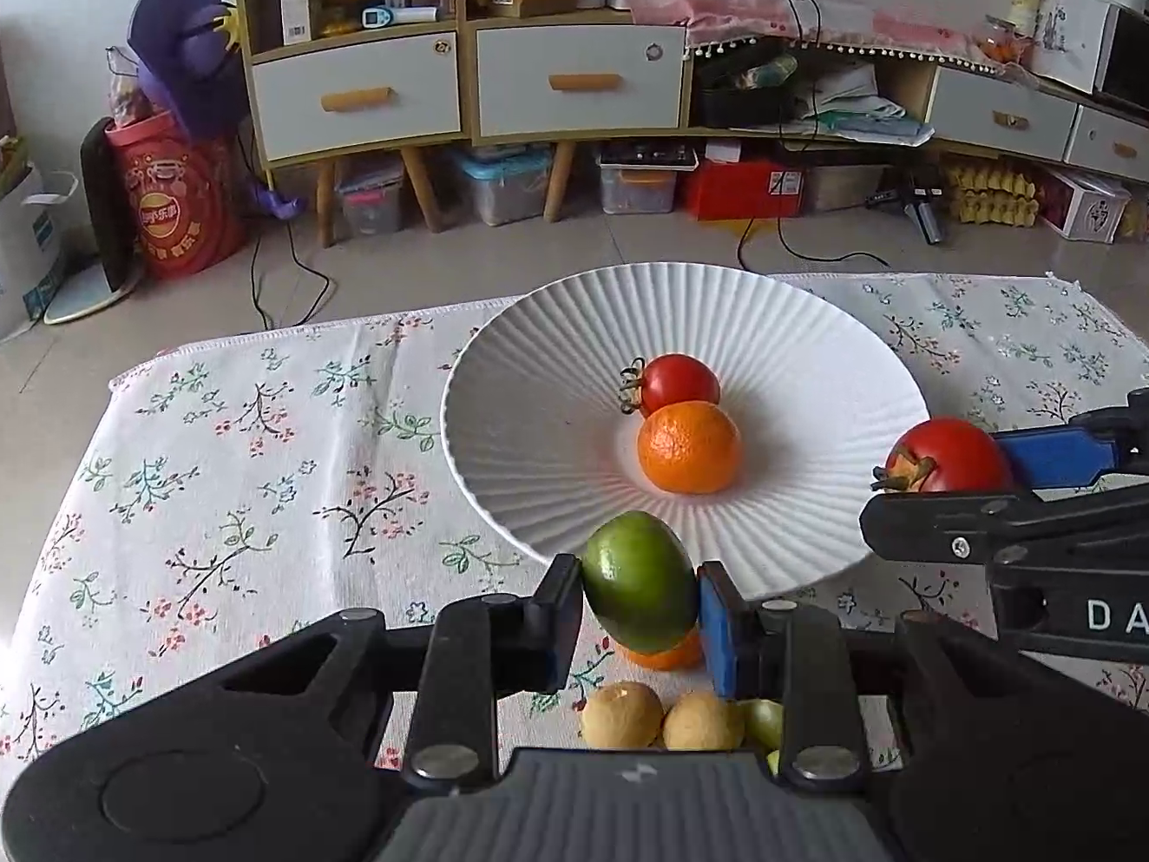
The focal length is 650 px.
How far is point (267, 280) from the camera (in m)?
1.02
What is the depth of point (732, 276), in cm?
34.6
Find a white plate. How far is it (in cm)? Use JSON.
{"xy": [528, 457], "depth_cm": 26.4}
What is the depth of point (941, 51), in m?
1.05
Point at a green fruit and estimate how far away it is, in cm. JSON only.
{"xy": [640, 582], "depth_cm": 14.0}
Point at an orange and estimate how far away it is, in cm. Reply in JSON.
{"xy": [690, 448], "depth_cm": 25.1}
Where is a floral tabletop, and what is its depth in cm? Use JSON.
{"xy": [250, 457], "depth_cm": 28.8}
